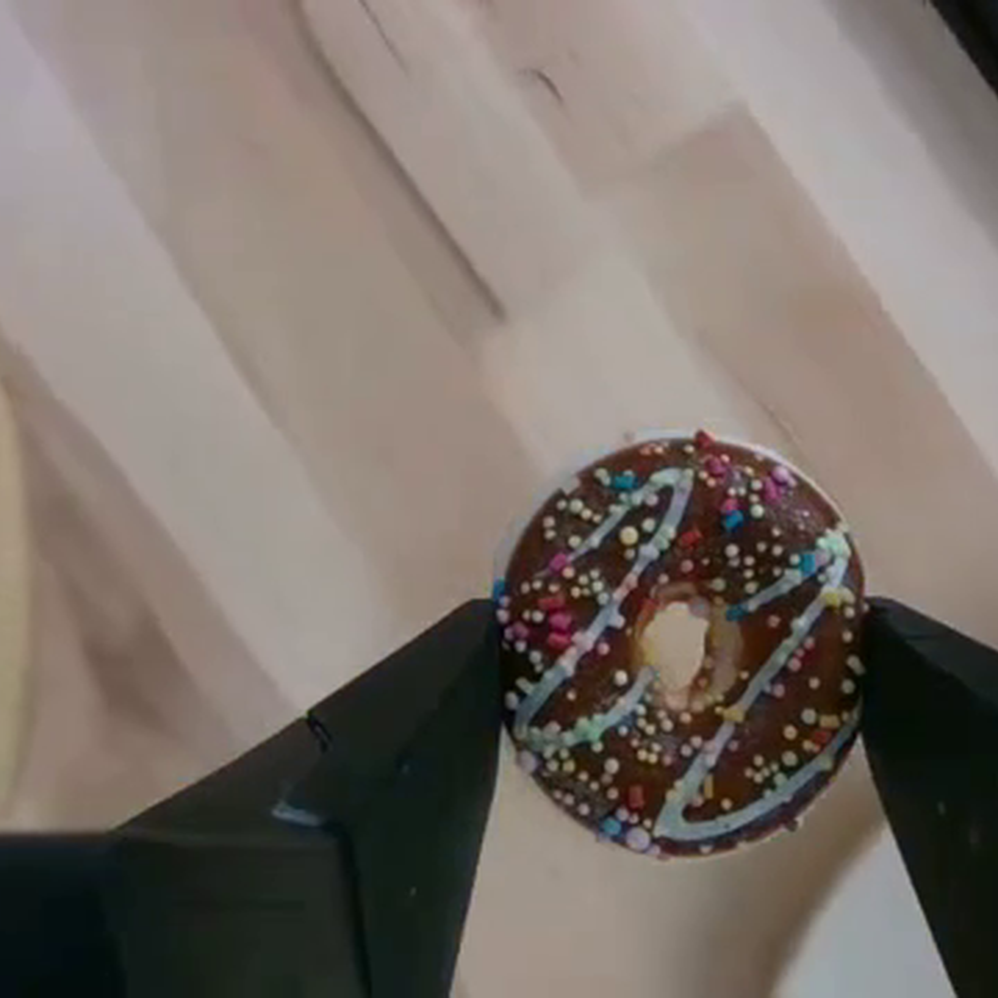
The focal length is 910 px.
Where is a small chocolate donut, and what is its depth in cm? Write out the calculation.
Pixel: (686, 763)
Endpoints: (665, 439), (701, 853)
Span in pixels = sqrt((701 - 665)**2 + (853 - 439)**2) = 416 px
Physical span ~ 4.5 cm
Distance = focal length * physical span / span in pixels = 910 * 4.5 / 416 = 9.8 cm
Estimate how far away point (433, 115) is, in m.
0.208
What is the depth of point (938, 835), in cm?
9.2
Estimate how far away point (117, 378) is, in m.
0.200
